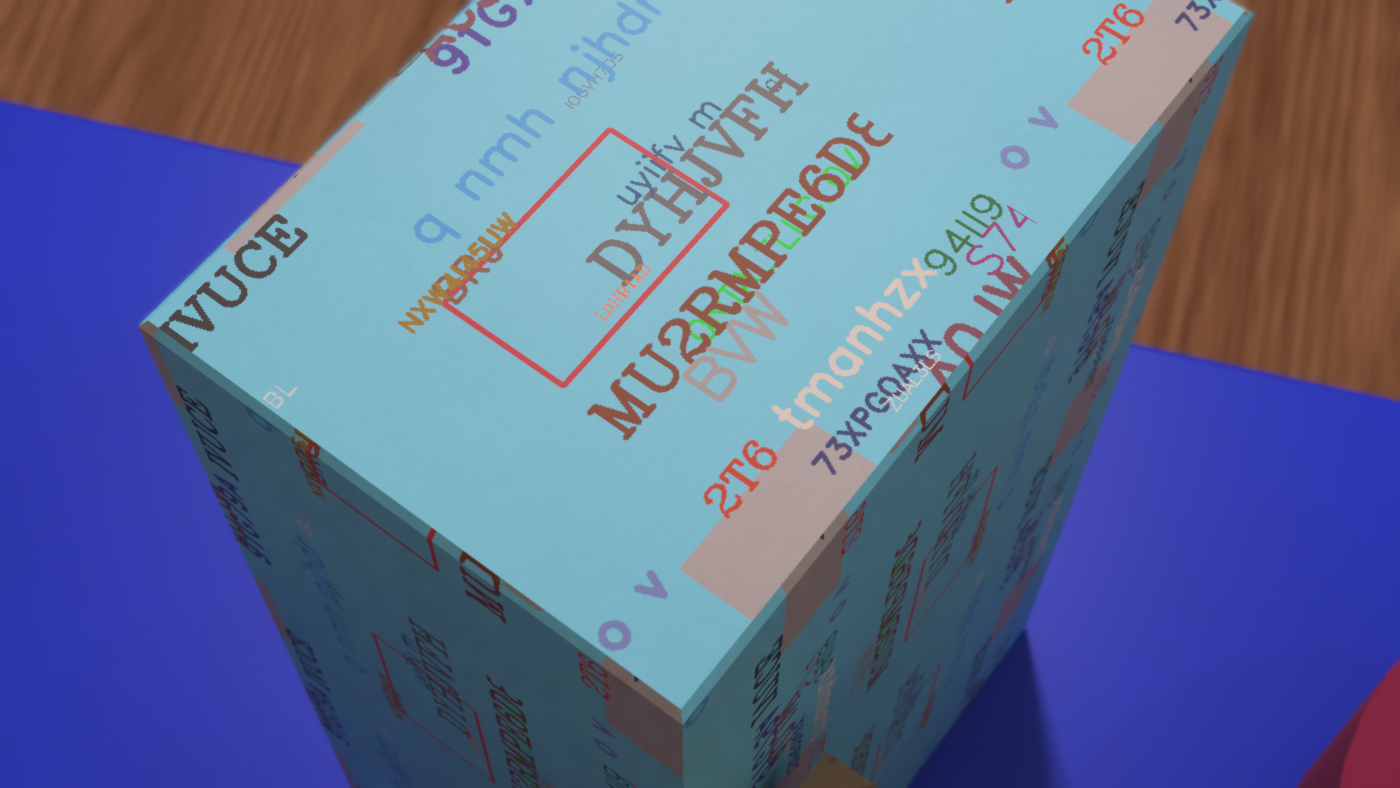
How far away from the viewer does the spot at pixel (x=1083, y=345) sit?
approx. 24 centimeters
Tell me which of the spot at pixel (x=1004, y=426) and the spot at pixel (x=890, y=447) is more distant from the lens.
the spot at pixel (x=1004, y=426)
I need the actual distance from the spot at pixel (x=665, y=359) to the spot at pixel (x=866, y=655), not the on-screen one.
approx. 6 centimeters
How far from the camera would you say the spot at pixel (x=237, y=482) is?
approx. 22 centimeters
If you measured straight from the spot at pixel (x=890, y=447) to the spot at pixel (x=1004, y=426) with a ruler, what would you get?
approx. 4 centimeters
